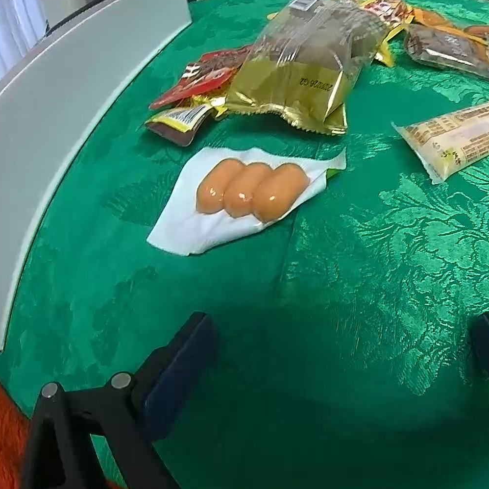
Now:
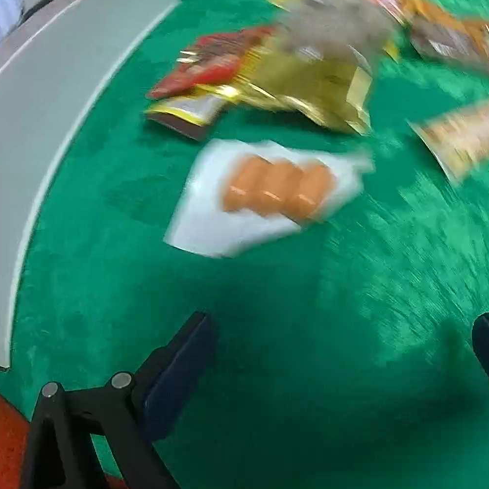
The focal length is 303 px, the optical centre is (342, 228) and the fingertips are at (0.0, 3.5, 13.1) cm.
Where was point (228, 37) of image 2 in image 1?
[229, 53]
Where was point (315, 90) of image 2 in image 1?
[295, 94]
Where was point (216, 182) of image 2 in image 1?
[196, 185]
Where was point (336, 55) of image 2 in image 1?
[314, 59]
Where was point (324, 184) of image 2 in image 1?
[296, 186]
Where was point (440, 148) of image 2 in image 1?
[425, 149]
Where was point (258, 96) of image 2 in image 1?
[242, 103]
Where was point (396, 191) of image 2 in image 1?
[376, 193]
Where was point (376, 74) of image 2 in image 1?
[362, 79]
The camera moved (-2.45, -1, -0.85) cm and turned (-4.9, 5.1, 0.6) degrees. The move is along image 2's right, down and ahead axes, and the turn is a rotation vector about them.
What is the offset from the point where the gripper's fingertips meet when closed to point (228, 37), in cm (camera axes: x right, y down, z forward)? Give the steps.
Same point in image 1: (229, 53)
Lens distortion: significant, but it mostly cancels in the depth
With the camera's turn undone = (229, 53) rotated by (4.9, -5.1, -0.6) degrees = (187, 10)
Disparity in x = 187 - 228 = -41 px
Pixels from centre = 187 - 342 = -155 px
Depth = (focal length × move right - pixels from centre × move ahead) / disparity = (303 × (-2.45) - (-155) × (-0.85)) / (-41) = (-742.35 - 131.75) / (-41) = -874.1 / (-41) = 21.3 cm
Right of the camera ≈ -10.0 cm
Down from the camera ≈ -16.7 cm
From the fingertips = (right, down, depth) - fingertips = (-10.0, -16.7, 21.3) - (0.0, 3.5, 13.1) = (-10.0, -20.2, 8.2) cm
Between the fingers? no
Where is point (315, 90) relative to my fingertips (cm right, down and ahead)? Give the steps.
Same point in image 1: (295, 94)
Lens distortion: significant, but it mostly cancels in the depth
With the camera's turn undone = (295, 94) rotated by (4.9, -5.1, -0.6) degrees = (263, 59)
Disparity in x = 263 - 315 = -52 px
Pixels from centre = 263 - 342 = -79 px
Depth = (focal length × move right - pixels from centre × move ahead) / disparity = (303 × (-2.45) - (-79) × (-0.85)) / (-52) = (-742.35 - 67.15) / (-52) = -809.5 / (-52) = 15.6 cm
Right of the camera ≈ -1.5 cm
Down from the camera ≈ -7.7 cm
From the fingertips = (right, down, depth) - fingertips = (-1.5, -7.7, 15.6) - (0.0, 3.5, 13.1) = (-1.5, -11.2, 2.5) cm
Between the fingers? no
